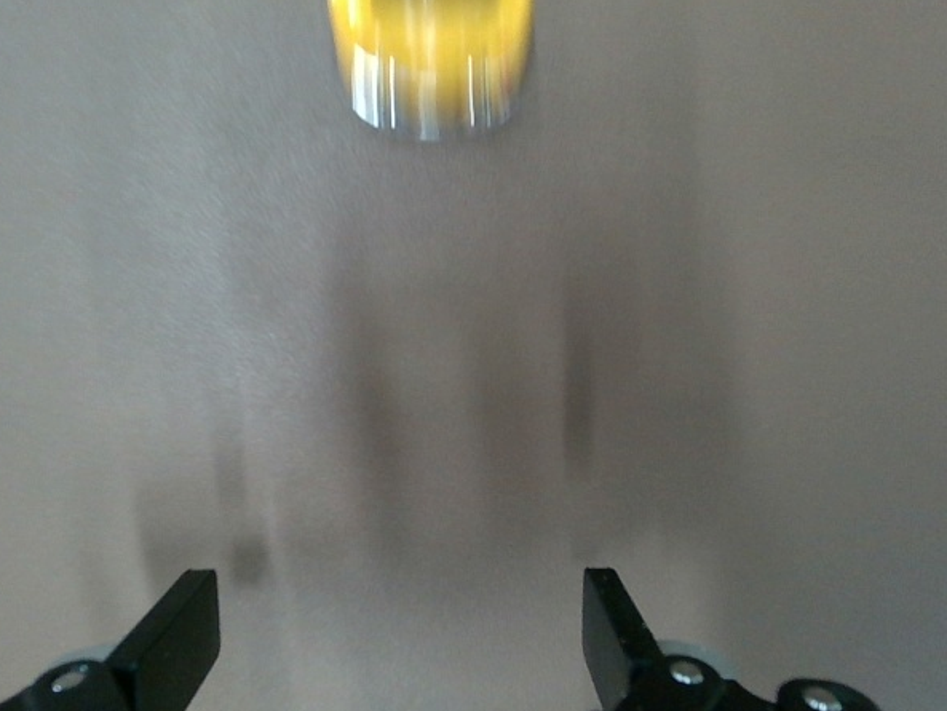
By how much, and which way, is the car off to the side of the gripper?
0.7 centimetres to the right, more or less.
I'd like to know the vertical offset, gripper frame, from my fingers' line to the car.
It's 13.4 centimetres up.
